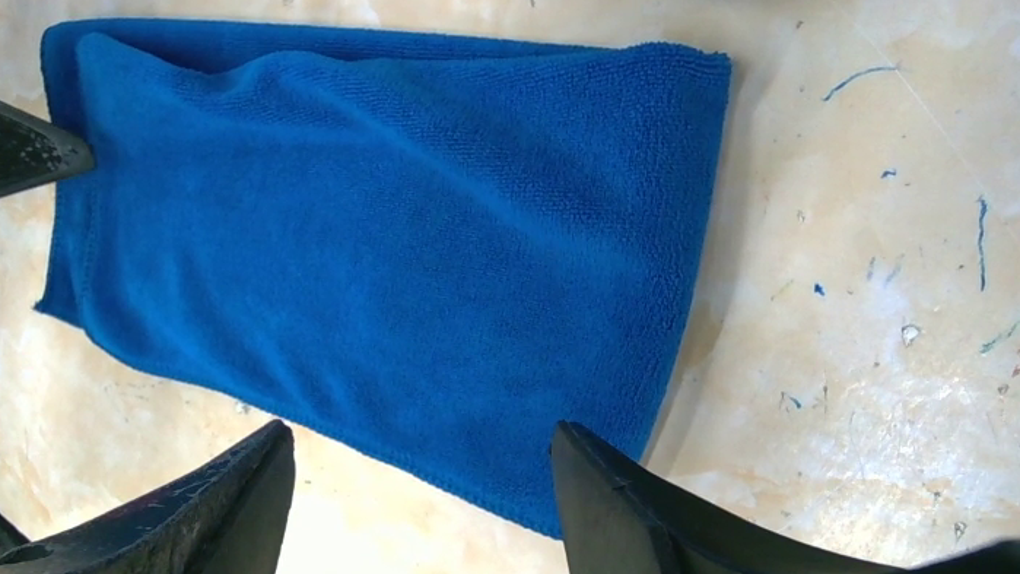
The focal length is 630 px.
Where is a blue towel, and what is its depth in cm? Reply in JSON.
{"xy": [380, 237], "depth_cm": 23.4}
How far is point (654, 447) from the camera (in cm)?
21.0
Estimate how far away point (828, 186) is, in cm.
17.9
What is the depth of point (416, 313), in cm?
23.1
